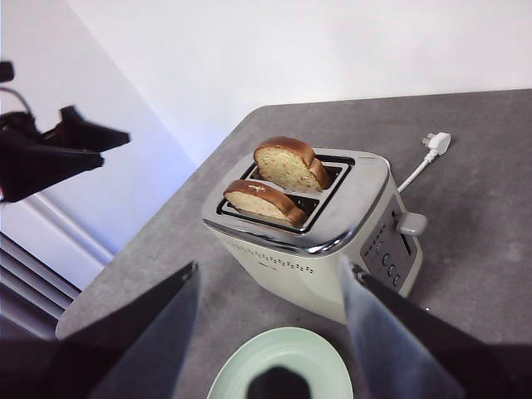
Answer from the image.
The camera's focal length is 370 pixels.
For the arm to point straight at the plate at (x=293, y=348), its up/down shift in the gripper's own frame is 0.30 metres down.
The left/right gap between the gripper fingers and the bread at (x=255, y=197) measures 0.02 metres to the left.
The remaining forward travel before the fingers are even with the bread at (x=255, y=197) is 0.27 metres.
I need to move sideways to line up with the toaster, and the move is 0.09 metres to the right.
The off-center distance of the plate from the gripper centerline is 0.03 metres to the right.
